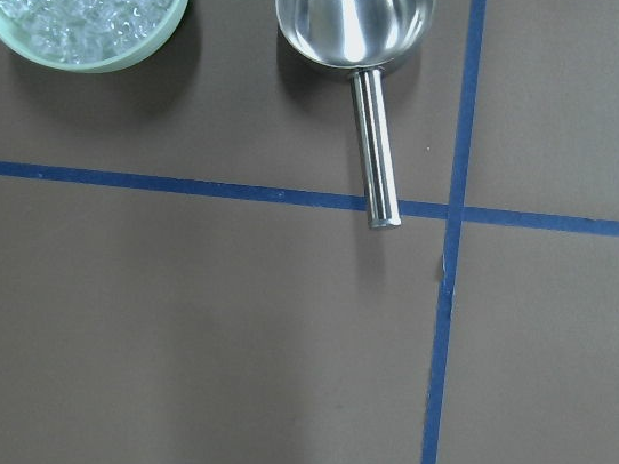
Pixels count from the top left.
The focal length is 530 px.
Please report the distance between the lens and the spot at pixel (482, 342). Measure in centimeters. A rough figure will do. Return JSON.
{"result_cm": 35}
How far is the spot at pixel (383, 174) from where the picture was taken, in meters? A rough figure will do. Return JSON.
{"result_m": 0.31}
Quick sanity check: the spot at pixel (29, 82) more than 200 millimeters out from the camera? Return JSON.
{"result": true}
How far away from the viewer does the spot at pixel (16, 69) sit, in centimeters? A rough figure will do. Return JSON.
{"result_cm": 37}
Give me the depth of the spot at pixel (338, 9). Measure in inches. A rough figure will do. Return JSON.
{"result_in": 13}
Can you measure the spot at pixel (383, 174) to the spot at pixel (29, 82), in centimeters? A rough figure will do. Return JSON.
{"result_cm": 26}
